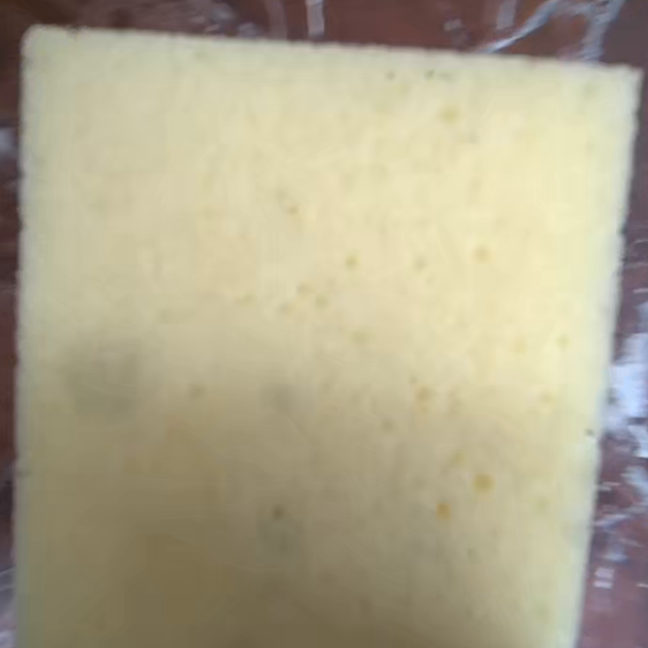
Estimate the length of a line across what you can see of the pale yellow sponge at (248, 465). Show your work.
True size ~ 6.8 cm
Opposite edges: (16, 451), (595, 486)
Apparent size = sqrt((595 - 16)**2 + (486 - 451)**2) = 580 px
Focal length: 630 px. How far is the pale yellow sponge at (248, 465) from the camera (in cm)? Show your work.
Depth = focal length * true size / apparent size = 630 * 6.8 / 580 = 7.4 cm
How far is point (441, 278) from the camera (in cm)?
7.1
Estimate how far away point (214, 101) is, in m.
0.071
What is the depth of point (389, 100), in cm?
7.0
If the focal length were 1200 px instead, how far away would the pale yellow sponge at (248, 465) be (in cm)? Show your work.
Depth = focal length * true size / apparent size = 1200 * 6.8 / 580 = 14.1 cm
